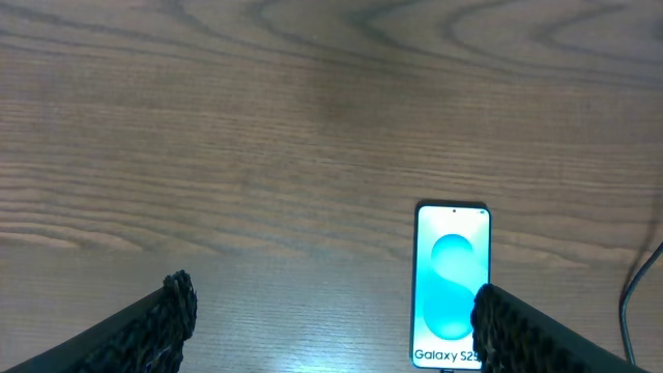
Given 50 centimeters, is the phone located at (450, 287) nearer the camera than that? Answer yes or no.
Yes
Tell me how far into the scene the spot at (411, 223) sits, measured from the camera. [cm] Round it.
34 centimeters
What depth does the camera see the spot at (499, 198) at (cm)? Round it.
34 centimeters
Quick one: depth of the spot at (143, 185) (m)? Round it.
0.33 meters
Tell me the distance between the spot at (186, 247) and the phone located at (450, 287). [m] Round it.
0.26 meters
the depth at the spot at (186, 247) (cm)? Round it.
33 centimeters
